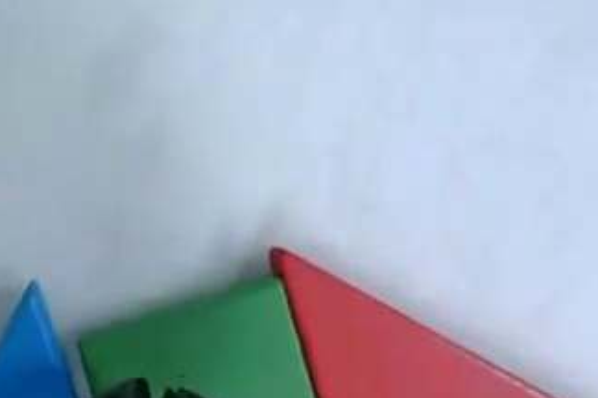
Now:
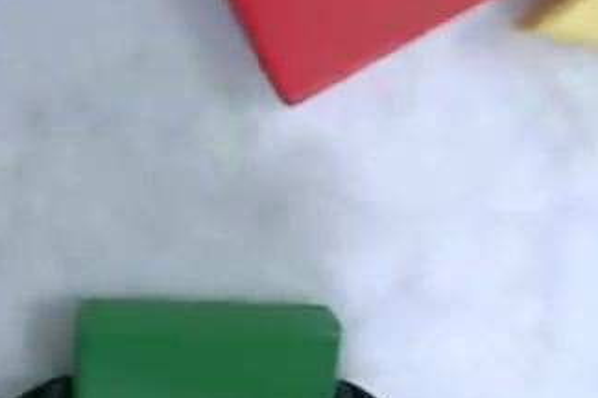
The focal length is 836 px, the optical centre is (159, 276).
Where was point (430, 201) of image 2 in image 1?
out of view
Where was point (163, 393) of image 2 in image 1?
out of view
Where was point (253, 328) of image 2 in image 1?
out of view
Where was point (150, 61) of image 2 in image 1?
out of view
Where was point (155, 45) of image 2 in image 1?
out of view
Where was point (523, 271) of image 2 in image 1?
out of view
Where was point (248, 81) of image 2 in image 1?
out of view
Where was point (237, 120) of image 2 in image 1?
out of view
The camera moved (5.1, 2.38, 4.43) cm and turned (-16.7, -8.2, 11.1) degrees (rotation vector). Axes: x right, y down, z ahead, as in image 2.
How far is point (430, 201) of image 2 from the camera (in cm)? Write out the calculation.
Same point in image 1: out of view, so can't triangulate
Estimated depth ≈ 11.9 cm
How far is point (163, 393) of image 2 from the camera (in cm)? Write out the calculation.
Same point in image 1: out of view, so can't triangulate
Estimated depth ≈ 11.5 cm
